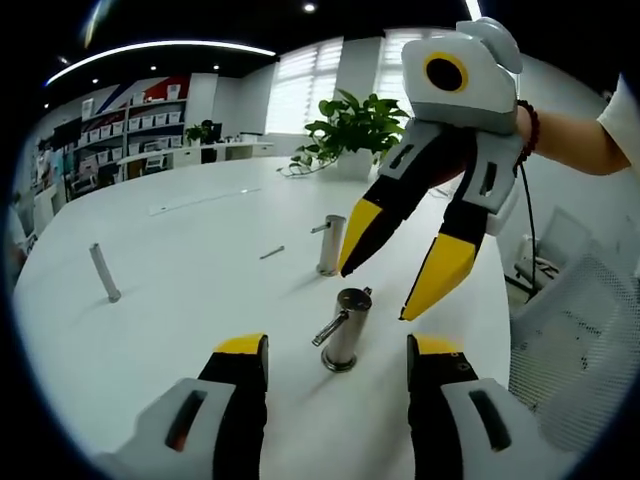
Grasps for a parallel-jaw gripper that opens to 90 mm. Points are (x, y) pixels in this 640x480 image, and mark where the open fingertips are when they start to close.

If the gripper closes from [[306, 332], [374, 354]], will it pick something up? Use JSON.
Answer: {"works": true}

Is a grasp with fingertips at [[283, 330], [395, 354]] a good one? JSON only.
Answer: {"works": true}

